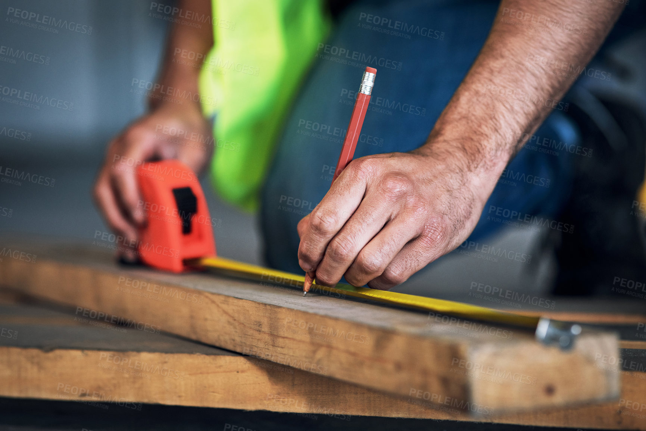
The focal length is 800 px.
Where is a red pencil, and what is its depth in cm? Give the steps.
Position in the image: (349, 141)
Edge pixels: (303, 294), (371, 67)
Apparent size = sqrt((371 - 303)^2 + (294 - 67)^2) = 237 px
Actual size ≈ 14.9 cm
Depth = focal length * actual size / apparent size = 800 * 14.9 / 237 = 50.3 cm
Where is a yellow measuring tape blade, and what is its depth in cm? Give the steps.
Position in the image: (368, 293)
Edge pixels: (190, 262), (536, 324)
Apparent size = sqrt((536 - 190)^2 + (324 - 262)^2) = 352 px
Actual size ≈ 22.1 cm
Depth = focal length * actual size / apparent size = 800 * 22.1 / 352 = 50.2 cm
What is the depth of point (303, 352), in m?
0.484
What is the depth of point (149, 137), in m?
0.768
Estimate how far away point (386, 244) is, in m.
0.484
